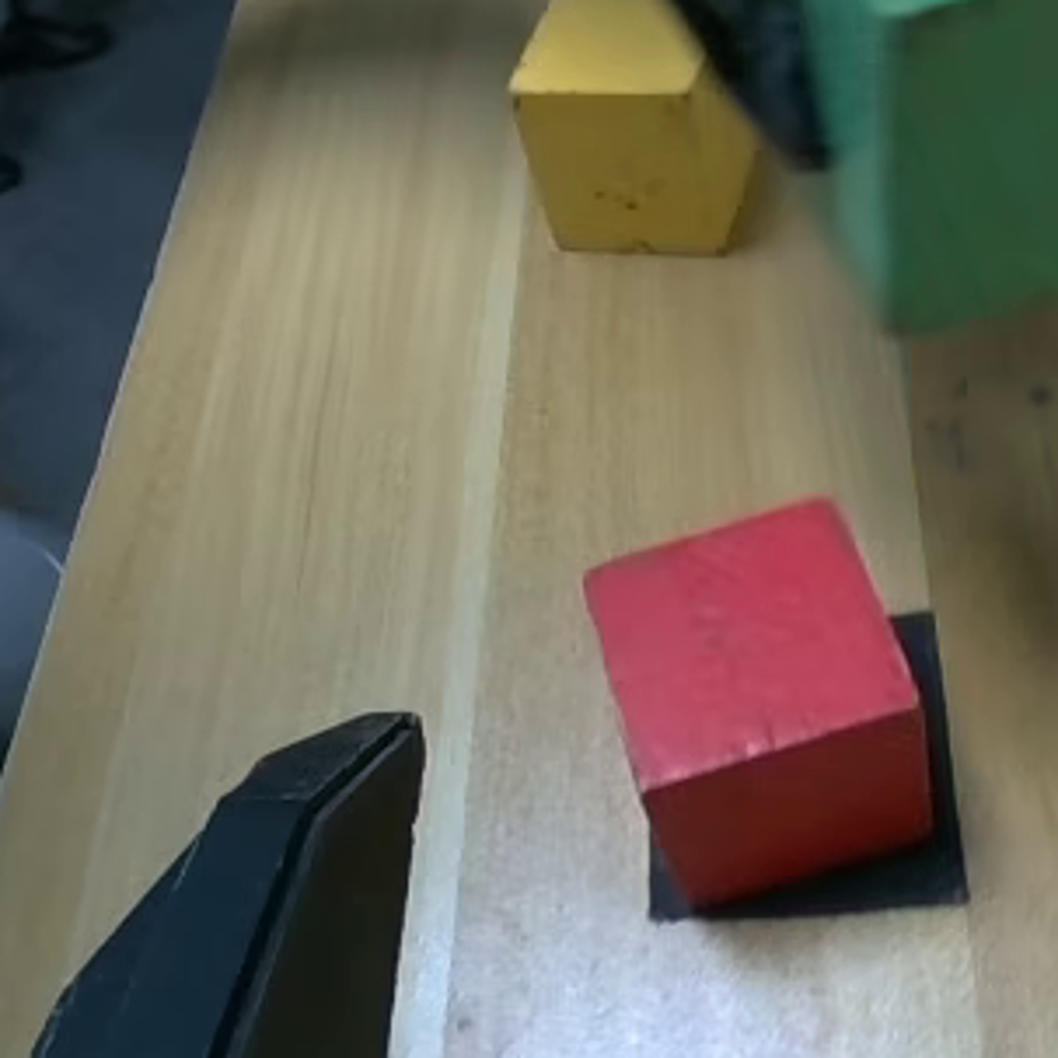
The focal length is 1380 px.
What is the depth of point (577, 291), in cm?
29.5
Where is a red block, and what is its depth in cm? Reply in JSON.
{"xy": [755, 689], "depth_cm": 18.9}
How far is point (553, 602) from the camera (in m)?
0.250
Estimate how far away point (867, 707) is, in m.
0.184
